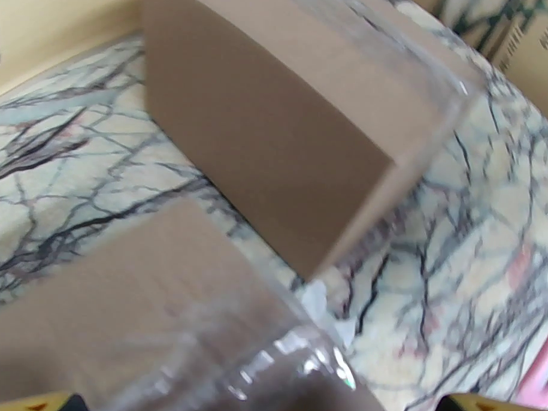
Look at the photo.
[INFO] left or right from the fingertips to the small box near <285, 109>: right
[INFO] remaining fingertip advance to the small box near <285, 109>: 16 cm
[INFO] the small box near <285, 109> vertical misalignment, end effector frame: up 4 cm
